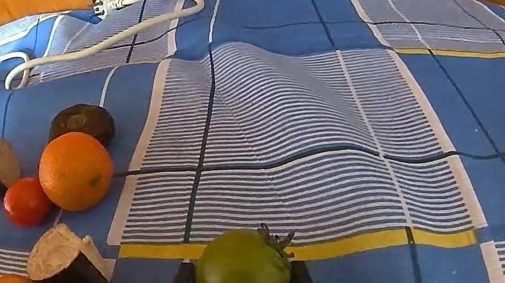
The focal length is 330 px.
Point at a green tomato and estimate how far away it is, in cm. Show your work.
Pixel: (243, 274)
Edges: (194, 272), (290, 274)
Size in pixels = sqrt((290 - 194)**2 + (274 - 272)**2) = 96 px
Physical size ~ 3.1 cm
Depth = focal length * physical size / size in pixels = 330 * 3.1 / 96 = 10.7 cm
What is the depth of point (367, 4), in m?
0.26
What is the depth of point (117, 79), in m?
0.21
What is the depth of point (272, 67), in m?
0.21
